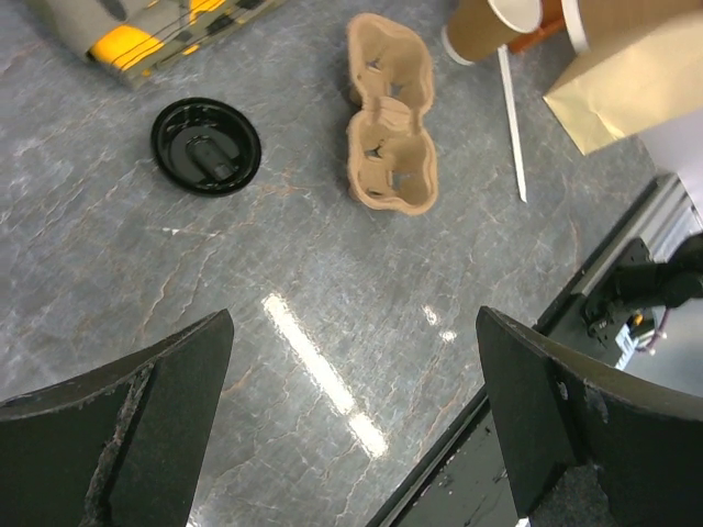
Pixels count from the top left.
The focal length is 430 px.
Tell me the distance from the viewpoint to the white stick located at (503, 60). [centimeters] 59.4 centimeters.
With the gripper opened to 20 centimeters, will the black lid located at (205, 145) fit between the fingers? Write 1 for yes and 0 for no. 1
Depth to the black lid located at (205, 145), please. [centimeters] 37.6 centimeters.
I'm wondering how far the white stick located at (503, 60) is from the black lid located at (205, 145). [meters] 0.438 meters.
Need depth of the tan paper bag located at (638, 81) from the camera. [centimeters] 53.6 centimeters.
